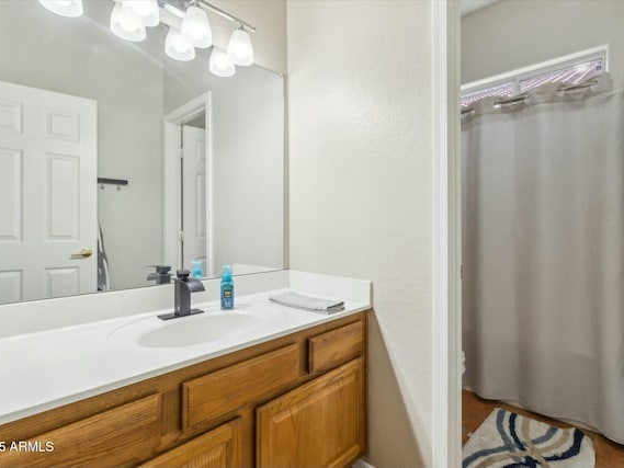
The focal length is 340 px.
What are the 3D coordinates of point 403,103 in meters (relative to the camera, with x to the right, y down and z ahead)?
(0.37, -0.52, 1.34)

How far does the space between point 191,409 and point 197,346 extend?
154 mm

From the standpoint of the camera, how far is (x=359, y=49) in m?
1.47

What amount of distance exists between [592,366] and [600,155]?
1.13m

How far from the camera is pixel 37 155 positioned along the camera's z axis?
1.13 metres

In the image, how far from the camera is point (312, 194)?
1682 millimetres

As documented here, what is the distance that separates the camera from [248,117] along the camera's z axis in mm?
1714

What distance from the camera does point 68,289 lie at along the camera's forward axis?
1.17 m

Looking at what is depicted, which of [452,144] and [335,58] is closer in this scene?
[452,144]

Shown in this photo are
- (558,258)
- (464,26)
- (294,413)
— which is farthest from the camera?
(464,26)

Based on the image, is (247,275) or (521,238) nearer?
(247,275)

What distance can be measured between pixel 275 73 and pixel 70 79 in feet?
2.98

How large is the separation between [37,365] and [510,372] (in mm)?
2278

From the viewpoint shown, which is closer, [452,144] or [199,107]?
[452,144]

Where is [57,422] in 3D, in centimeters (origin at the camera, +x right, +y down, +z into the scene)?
(-50, 38, 70)

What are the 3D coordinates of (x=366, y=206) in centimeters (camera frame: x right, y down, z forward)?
(24, -12, 145)

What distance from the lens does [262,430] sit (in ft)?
3.39

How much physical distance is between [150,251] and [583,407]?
7.60 ft

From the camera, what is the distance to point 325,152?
1616 mm

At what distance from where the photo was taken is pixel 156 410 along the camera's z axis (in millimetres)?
820

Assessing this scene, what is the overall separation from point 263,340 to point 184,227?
0.68 meters

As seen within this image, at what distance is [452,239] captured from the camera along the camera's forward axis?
122cm

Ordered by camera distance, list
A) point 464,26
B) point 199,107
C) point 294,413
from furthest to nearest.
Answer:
point 464,26 > point 199,107 > point 294,413
